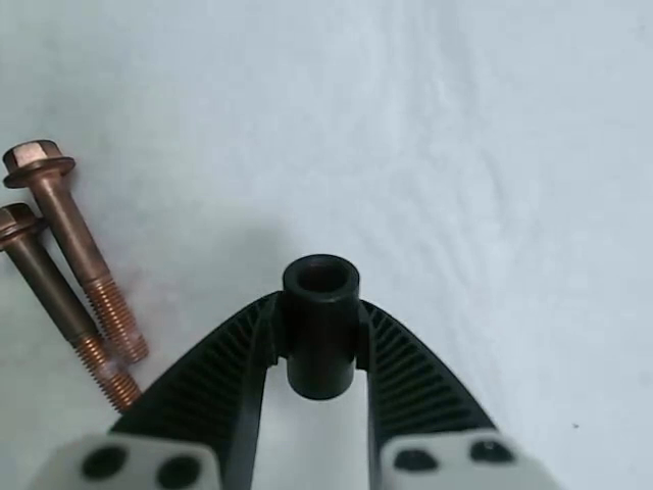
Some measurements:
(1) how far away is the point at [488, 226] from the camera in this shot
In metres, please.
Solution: The point at [488, 226] is at a depth of 0.143 m.
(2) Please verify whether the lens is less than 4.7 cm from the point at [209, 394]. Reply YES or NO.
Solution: NO
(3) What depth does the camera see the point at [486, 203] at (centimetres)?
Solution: From the lens, the point at [486, 203] is about 14.3 cm away.
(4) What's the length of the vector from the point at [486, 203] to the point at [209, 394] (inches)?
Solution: The actual distance between the point at [486, 203] and the point at [209, 394] is close to 3.9 in.
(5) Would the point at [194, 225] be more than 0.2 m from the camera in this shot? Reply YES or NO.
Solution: NO
